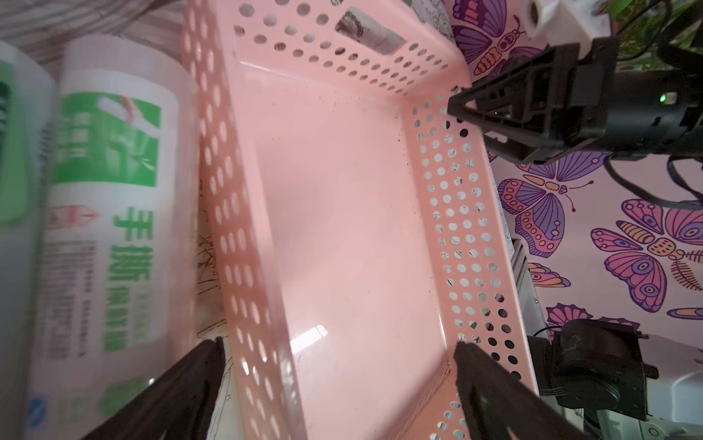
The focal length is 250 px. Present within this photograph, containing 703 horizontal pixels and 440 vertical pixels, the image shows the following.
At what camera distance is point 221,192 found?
0.118m

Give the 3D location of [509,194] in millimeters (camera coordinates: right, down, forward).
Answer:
(385, -47, 564)

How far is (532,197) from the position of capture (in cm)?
53.8

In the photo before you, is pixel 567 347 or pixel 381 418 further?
pixel 567 347

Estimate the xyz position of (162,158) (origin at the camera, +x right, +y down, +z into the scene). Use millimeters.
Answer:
(-72, -22, 99)

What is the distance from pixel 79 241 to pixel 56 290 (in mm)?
15

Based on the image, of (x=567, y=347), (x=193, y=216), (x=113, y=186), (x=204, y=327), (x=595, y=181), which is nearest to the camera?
(x=113, y=186)

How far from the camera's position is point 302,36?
0.536 ft

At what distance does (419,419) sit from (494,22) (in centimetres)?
64.1

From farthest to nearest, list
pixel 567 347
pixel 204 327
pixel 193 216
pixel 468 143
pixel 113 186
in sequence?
pixel 567 347 → pixel 468 143 → pixel 204 327 → pixel 193 216 → pixel 113 186

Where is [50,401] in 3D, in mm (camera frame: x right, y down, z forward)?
(-88, 52, 74)

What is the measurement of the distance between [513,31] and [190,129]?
62.0cm

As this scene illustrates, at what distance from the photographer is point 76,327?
78 mm

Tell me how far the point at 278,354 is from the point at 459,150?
0.246 meters

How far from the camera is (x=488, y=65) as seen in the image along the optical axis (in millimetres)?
517

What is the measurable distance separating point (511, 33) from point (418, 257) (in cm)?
49.4

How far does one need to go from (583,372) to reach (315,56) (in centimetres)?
41.7

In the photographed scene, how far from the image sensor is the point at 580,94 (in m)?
0.168

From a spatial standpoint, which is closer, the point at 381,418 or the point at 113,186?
the point at 113,186

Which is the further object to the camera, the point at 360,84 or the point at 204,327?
the point at 360,84

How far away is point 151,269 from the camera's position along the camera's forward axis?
9.1cm

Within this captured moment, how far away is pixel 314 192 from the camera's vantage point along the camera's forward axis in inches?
7.60

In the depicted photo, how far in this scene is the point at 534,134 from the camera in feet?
0.615
